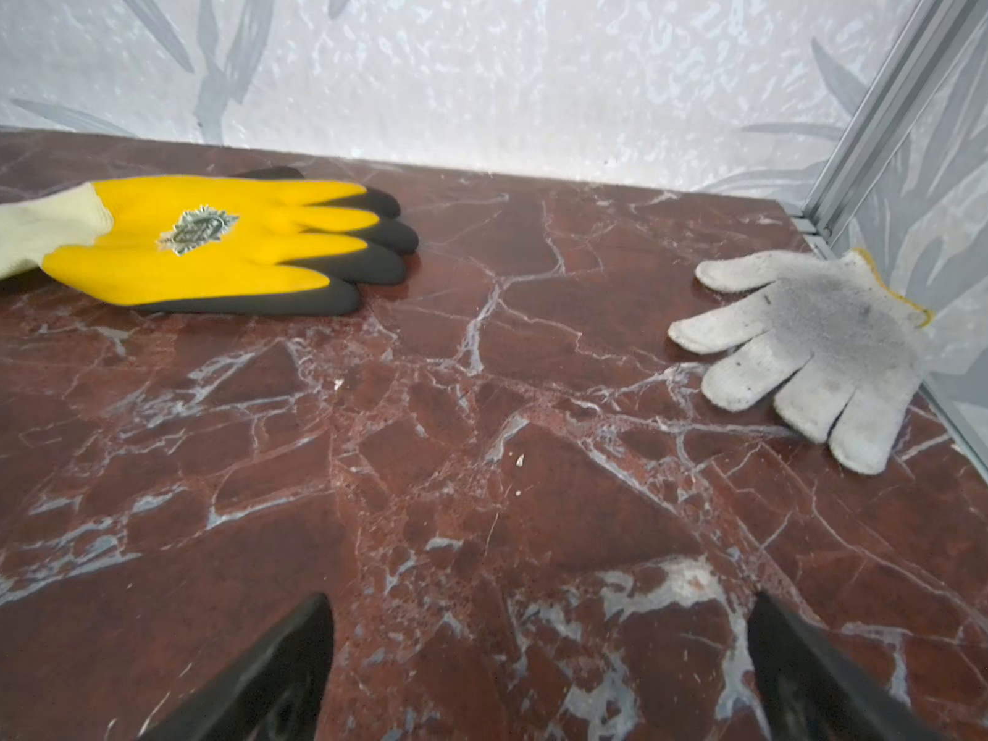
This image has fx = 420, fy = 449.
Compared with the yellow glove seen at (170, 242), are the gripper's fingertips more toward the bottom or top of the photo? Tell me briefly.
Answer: The gripper's fingertips are nearer the bottom of the photo than the yellow glove seen at (170, 242).
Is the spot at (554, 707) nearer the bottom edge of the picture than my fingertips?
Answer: Yes.
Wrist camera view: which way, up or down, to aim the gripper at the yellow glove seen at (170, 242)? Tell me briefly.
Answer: Up, as the camera sees it.
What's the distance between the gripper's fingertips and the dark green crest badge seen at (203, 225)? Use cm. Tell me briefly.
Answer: roughly 28.8 cm
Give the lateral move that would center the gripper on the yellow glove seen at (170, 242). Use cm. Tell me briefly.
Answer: 21.1 cm left, roughly.
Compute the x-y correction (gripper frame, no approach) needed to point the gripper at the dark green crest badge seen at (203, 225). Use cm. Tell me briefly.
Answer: Move the gripper 20.3 cm left and 5.1 cm up.
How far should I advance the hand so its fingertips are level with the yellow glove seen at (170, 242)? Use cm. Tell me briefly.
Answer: 17.9 cm more.
